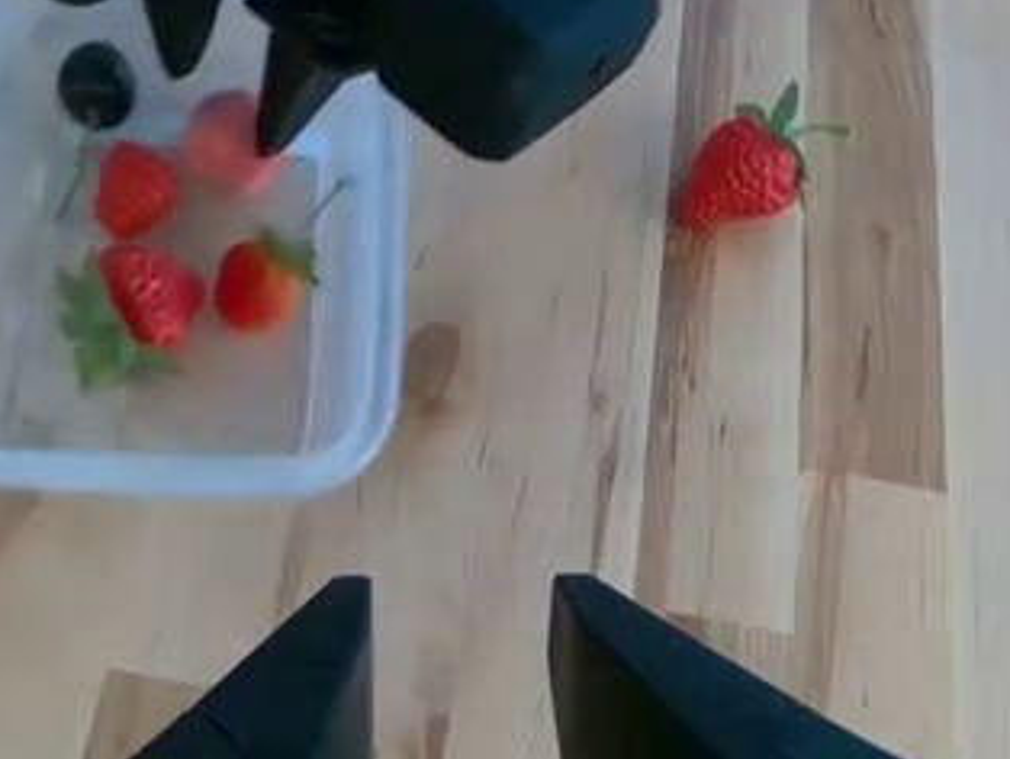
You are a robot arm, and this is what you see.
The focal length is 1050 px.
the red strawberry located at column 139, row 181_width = 2.3 centimeters
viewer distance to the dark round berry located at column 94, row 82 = 31.0 centimeters
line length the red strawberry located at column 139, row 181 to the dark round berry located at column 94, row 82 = 3.7 centimeters
